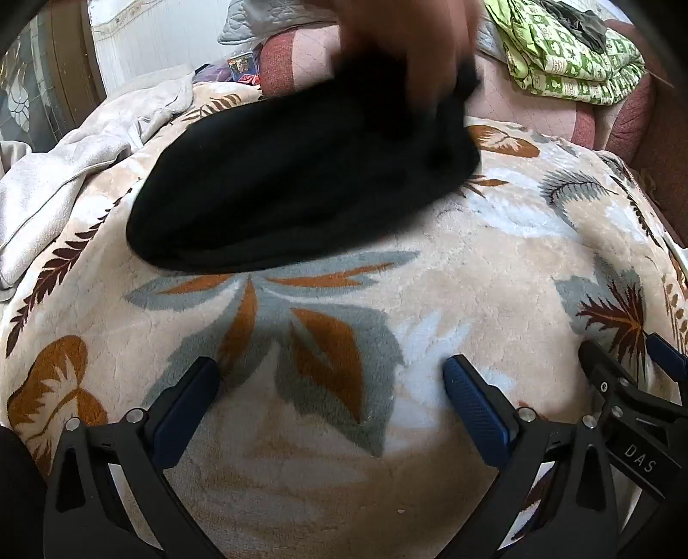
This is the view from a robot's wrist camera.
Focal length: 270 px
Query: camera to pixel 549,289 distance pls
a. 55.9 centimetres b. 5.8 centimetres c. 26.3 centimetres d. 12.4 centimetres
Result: d.
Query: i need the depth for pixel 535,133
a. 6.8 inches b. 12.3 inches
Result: b.
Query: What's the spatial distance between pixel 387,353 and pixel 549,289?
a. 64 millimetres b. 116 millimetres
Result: b.
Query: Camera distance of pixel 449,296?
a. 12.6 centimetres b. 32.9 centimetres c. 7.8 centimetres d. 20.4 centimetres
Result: a.
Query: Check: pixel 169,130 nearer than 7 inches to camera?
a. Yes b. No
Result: b.
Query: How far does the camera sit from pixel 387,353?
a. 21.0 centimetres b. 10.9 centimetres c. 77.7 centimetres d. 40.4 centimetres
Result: b.
